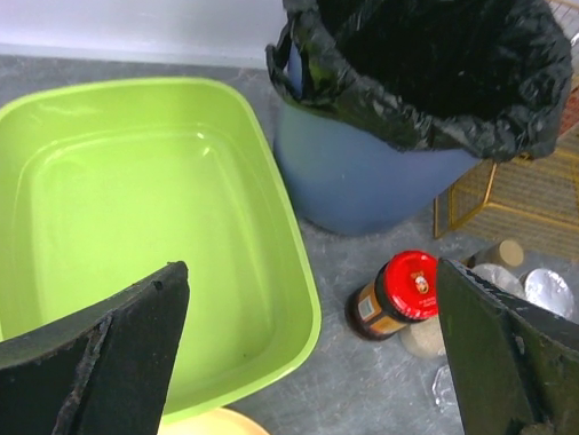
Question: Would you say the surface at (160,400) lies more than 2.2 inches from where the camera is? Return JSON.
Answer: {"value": true}

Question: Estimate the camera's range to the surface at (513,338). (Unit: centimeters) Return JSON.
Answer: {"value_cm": 8.7}

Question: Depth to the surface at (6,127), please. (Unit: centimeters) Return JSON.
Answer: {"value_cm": 47.1}

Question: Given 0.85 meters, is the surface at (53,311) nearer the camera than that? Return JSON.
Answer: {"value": true}

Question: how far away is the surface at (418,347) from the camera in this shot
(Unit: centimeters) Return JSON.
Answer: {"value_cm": 50.0}

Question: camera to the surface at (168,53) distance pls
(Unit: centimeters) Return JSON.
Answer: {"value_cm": 64.9}

